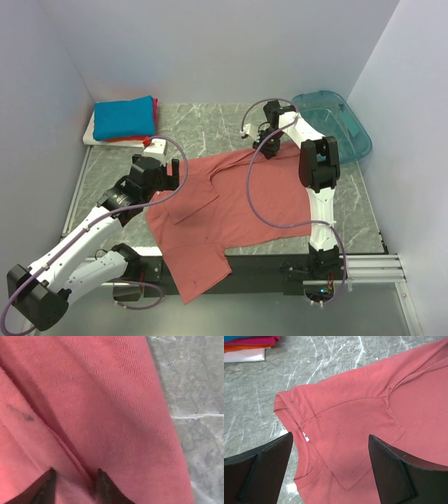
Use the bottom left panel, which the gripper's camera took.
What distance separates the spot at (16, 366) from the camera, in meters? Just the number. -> 0.115
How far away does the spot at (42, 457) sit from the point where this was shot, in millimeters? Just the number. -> 139
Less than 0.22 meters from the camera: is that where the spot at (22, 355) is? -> yep
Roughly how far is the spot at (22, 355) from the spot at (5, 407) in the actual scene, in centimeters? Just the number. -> 2.5
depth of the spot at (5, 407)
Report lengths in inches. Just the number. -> 4.7
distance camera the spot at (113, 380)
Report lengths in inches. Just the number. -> 4.6
